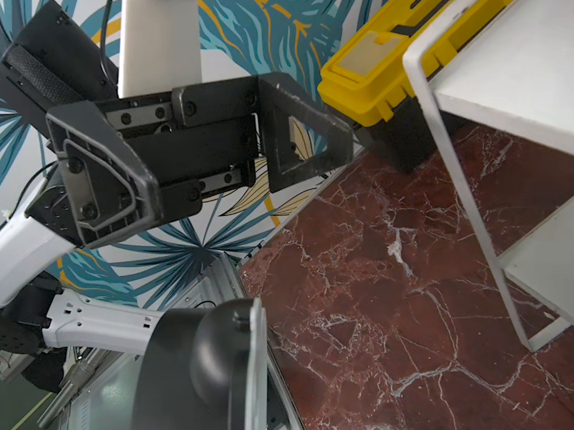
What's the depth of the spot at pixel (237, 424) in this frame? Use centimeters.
8.2cm
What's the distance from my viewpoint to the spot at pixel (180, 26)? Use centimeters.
19.7cm
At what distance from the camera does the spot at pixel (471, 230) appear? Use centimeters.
53.4cm
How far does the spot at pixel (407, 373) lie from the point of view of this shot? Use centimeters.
46.1cm
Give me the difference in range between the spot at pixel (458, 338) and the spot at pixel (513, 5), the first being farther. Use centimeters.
24.3cm
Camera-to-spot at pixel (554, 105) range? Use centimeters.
16.4cm
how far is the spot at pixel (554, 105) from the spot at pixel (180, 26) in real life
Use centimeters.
17.5cm
